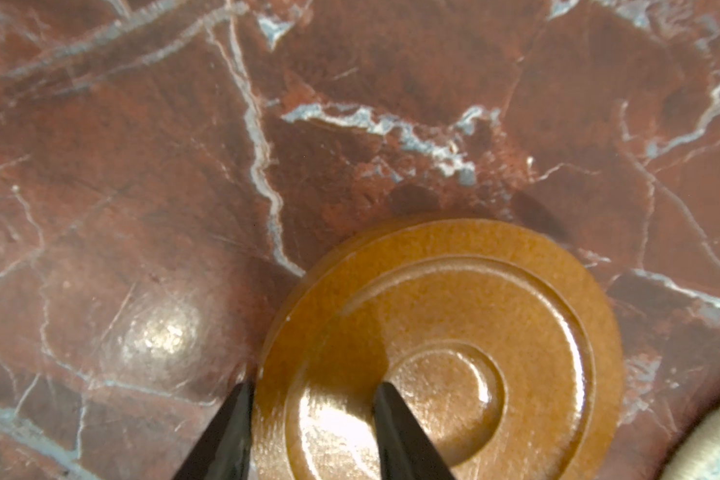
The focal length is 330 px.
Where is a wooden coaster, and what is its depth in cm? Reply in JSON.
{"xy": [456, 308], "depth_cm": 8.9}
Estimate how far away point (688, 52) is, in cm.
9.0
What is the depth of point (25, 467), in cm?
9.9
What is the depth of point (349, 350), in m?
0.089
